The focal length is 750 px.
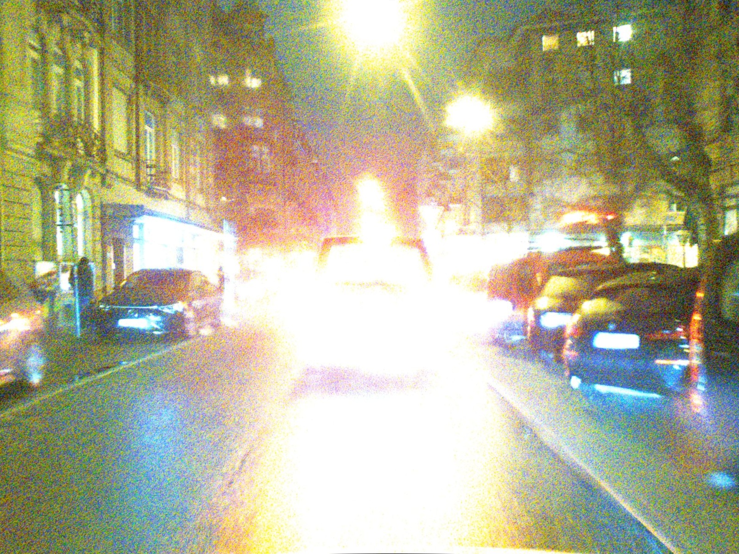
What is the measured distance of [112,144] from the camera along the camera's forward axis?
76.1 ft

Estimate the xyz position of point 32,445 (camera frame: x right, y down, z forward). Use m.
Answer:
(-2.95, 1.41, 6.63)

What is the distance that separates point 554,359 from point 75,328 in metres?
14.9

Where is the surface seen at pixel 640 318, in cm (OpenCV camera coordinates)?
(276, 40, 751)

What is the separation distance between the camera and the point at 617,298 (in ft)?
25.1

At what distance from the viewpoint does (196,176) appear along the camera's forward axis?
34328mm

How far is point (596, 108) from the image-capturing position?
2512cm

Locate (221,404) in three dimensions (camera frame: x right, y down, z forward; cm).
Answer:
(-168, 137, 852)

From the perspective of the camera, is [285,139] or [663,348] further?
[285,139]

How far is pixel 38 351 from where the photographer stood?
948cm

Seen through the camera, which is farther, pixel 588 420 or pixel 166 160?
pixel 166 160

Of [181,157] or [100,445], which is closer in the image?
[100,445]

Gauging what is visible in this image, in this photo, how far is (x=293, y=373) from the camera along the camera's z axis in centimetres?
1096

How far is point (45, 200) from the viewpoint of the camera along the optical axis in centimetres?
1921

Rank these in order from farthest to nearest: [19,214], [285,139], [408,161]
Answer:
[285,139] > [408,161] > [19,214]

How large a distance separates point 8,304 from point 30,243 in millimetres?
9627

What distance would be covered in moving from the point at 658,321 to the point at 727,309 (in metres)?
2.32

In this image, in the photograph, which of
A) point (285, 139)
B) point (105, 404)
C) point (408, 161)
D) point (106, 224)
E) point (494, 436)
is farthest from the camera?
point (285, 139)

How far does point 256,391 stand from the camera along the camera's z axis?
964 centimetres

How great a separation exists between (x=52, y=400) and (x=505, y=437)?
5314 millimetres

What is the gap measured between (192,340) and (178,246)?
1539 centimetres

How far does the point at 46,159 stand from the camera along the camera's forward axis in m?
18.4

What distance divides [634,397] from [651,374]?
1129mm
